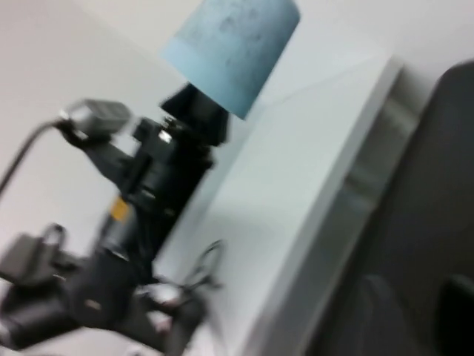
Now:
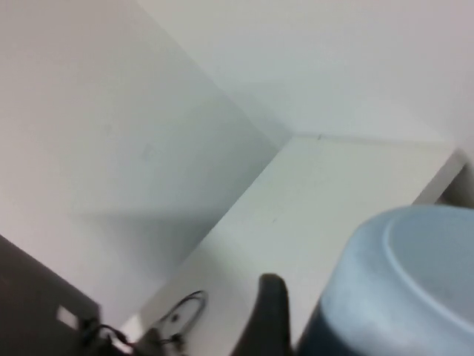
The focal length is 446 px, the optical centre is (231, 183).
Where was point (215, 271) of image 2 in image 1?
[228, 222]
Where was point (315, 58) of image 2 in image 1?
out of view
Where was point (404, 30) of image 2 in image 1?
out of view
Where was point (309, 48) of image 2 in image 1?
out of view
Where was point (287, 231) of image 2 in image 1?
[281, 166]
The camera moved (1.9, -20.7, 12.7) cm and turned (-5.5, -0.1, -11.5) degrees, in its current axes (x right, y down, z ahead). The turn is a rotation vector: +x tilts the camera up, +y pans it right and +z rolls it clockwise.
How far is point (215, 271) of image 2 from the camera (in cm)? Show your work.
In image 1: (228, 222)
Lens distortion: small
With the camera's turn undone = (228, 222) rotated by (5.5, 0.1, 11.5) degrees = (225, 178)
Parallax in y = 178 - 271 = -93 px
Pixels from centre = 178 - 183 = -5 px
Depth = (focal length × move down - pixels from centre × move ahead) / parallax = (446 × (-20.7) - (-5) × 12.7) / (-93) = (-9232.2 - (-63.5)) / (-93) = -9168.7 / (-93) = 98.6 cm
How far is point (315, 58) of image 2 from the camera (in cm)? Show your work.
In image 1: out of view, so can't triangulate
Estimated depth ≈ 69.9 cm
